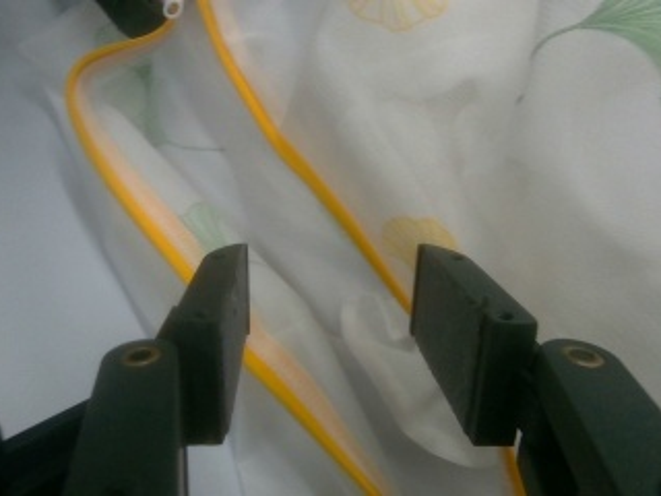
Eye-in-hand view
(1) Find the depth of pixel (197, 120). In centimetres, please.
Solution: 20.8 cm.
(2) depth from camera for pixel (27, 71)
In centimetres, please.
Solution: 22.9 cm.
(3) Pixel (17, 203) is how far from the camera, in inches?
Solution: 7.5 in.
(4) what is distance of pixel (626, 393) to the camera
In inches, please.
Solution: 2.6 in.
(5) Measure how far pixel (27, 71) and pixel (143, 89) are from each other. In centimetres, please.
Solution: 8.4 cm.
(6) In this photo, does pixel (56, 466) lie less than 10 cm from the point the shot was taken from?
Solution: Yes.
